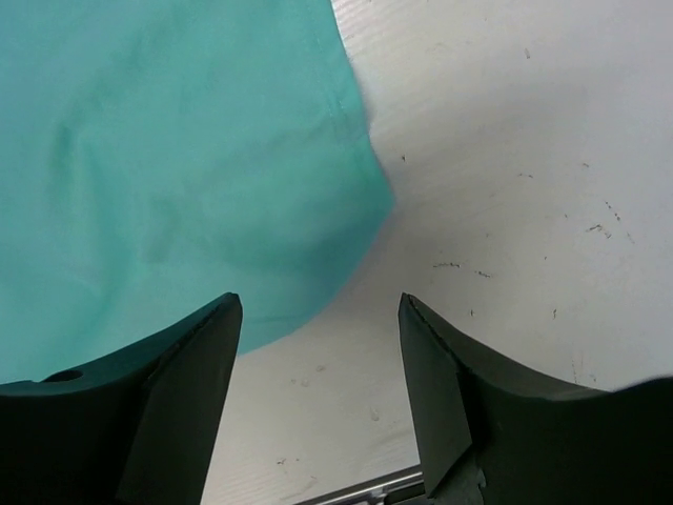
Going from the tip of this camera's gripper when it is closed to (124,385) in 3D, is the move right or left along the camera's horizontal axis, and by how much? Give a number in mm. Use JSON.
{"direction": "left", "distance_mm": 30}

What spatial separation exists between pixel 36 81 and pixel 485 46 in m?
0.215

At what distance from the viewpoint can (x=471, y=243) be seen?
0.232 meters

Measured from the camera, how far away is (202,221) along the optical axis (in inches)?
8.86

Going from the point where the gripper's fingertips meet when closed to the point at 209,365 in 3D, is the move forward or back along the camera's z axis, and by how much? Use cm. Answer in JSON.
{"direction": "back", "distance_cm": 3.5}

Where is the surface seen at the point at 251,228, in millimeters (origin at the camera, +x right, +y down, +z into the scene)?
(-47, -17, 227)

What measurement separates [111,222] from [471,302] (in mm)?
210

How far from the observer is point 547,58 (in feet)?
0.642

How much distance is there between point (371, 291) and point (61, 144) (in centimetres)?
18.1

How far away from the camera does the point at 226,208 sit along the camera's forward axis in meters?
0.222

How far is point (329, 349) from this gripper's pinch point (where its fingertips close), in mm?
116

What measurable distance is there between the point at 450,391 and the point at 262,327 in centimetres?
17.9

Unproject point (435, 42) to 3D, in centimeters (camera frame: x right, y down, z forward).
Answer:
(4.7, -10.2, 19.3)

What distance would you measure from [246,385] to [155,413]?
19.6 centimetres

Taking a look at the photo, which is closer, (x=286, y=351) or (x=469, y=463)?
(x=469, y=463)

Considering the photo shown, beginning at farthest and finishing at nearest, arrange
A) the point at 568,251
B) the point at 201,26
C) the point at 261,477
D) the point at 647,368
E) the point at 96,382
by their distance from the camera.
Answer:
the point at 261,477, the point at 647,368, the point at 568,251, the point at 201,26, the point at 96,382

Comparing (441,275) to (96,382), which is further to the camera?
(441,275)

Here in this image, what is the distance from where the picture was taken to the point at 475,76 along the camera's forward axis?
0.199 meters

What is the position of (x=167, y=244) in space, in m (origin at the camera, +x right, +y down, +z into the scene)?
(-0.095, -0.008, 0.230)

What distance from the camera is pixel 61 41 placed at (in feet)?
0.623

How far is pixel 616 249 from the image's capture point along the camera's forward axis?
23.3 centimetres

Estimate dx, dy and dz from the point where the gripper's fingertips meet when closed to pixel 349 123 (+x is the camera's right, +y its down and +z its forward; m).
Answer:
(0.013, -0.084, 0.057)

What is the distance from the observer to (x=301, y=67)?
0.647ft

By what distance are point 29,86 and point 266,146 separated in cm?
11.5

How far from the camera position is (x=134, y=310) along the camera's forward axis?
9.67 inches

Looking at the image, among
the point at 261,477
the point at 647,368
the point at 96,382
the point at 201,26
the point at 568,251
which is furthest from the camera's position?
the point at 261,477

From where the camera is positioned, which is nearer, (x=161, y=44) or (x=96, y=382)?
(x=96, y=382)
